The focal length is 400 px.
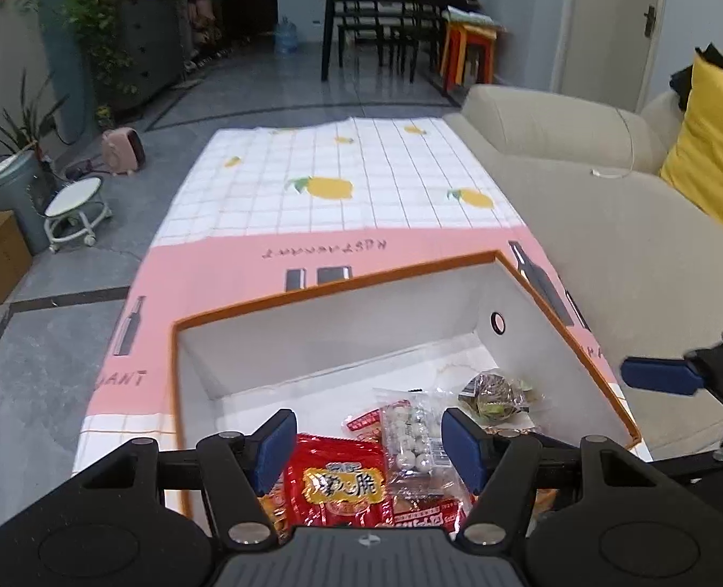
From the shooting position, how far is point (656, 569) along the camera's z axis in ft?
0.123

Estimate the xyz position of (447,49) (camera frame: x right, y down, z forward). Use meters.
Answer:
(0.571, -1.665, 2.312)

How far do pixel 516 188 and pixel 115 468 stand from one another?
29.99 inches

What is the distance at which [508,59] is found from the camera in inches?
87.06

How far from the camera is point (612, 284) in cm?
50.3

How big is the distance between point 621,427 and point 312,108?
8.174 feet

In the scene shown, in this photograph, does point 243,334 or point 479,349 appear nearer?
point 243,334

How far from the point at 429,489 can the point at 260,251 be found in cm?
38.2

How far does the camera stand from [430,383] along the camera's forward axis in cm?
37.9

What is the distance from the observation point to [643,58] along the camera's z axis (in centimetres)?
187.2

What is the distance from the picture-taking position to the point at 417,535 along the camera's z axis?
0.058 meters

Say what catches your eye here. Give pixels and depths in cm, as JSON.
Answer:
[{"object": "box", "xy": [345, 286], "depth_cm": 32.0}]

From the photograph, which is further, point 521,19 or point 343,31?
point 343,31

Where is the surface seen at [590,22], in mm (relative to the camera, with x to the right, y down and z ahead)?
(1394, -1717, 1753)

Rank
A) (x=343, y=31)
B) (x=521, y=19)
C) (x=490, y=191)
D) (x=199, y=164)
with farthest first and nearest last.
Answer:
(x=343, y=31) > (x=521, y=19) > (x=199, y=164) > (x=490, y=191)

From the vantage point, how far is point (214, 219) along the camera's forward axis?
60.0cm

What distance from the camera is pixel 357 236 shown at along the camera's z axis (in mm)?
555

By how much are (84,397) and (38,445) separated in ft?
0.601
